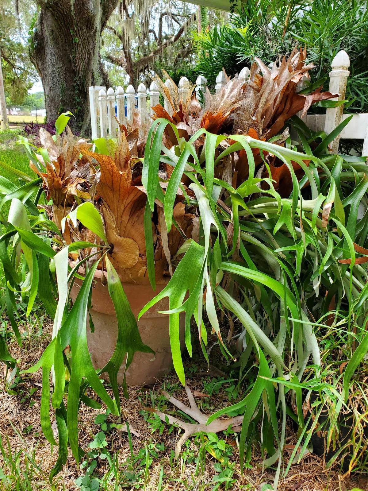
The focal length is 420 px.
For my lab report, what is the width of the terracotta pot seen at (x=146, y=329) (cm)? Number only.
47

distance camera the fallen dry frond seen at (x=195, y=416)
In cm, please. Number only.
141

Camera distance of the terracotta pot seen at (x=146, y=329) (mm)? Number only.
1461

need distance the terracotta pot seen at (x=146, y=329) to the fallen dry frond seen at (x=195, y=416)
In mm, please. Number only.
334

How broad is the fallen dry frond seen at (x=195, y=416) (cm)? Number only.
23

